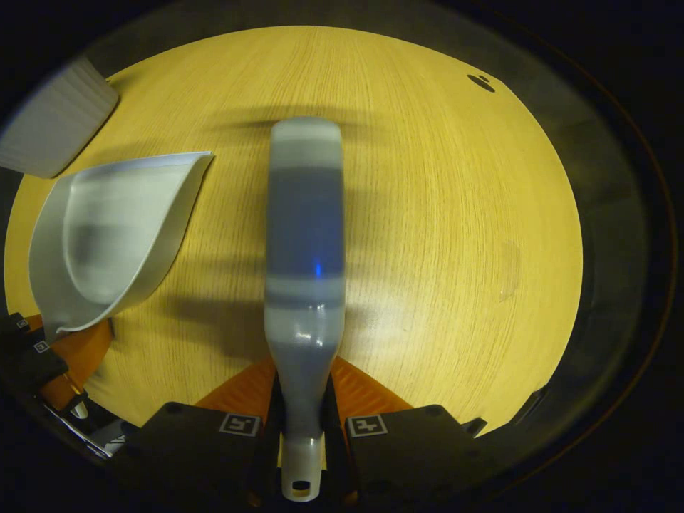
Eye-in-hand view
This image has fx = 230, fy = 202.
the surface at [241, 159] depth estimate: 13.6 centimetres
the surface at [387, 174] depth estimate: 14.8 centimetres
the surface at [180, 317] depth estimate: 12.3 centimetres
